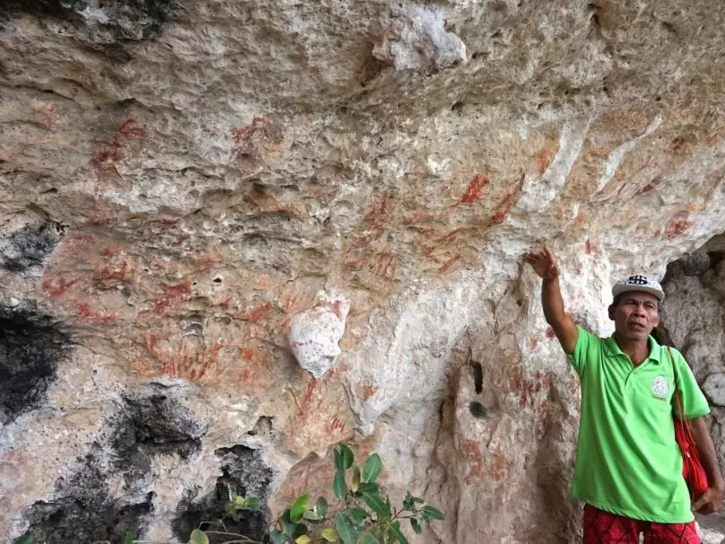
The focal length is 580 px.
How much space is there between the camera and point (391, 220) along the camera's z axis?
207cm

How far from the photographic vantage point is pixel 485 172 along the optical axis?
81.8 inches

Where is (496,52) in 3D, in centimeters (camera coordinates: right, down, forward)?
(40, -66, 174)

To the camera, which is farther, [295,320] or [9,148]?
[295,320]

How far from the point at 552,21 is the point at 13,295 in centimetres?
175

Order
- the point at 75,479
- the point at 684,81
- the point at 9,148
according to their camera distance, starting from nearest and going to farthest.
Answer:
1. the point at 9,148
2. the point at 75,479
3. the point at 684,81

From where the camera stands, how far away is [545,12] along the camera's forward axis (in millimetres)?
1714

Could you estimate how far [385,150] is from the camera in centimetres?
187

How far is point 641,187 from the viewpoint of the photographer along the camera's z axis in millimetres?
2572

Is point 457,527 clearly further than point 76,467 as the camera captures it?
Yes

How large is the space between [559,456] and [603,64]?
151 cm

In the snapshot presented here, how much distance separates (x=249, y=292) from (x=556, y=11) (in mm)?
1308

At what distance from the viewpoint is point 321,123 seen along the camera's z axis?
173 cm

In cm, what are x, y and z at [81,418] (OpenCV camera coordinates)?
(-86, 45, 183)

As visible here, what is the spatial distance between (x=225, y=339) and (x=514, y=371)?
1.18 metres

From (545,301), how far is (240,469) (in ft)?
4.04

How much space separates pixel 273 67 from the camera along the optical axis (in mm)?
1530

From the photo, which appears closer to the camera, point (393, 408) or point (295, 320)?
point (295, 320)

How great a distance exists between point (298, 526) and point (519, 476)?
0.97 meters

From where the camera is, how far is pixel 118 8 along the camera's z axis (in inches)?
52.1

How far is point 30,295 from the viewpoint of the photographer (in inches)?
65.2

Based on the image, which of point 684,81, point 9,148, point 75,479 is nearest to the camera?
point 9,148

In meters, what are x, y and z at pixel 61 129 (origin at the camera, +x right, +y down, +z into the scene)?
(-0.75, -0.36, 1.49)
